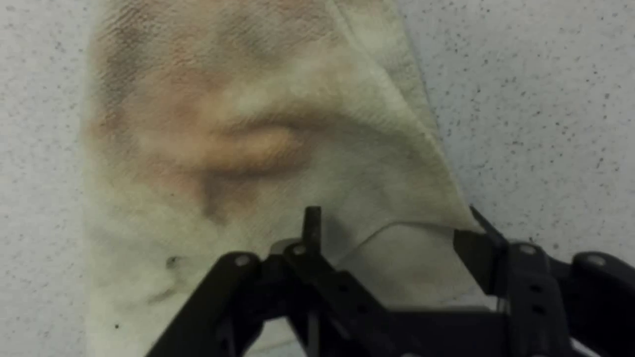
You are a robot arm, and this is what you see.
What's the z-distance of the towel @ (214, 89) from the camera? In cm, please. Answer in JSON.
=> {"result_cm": 16.9}
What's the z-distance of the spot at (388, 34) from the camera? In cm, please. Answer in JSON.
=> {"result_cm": 15.4}
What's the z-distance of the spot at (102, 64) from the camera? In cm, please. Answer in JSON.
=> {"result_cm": 16.6}
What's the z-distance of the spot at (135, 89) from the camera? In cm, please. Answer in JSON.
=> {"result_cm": 17.1}
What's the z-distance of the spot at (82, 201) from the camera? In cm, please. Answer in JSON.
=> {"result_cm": 19.3}
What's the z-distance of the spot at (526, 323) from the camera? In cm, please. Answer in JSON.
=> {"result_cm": 8.1}
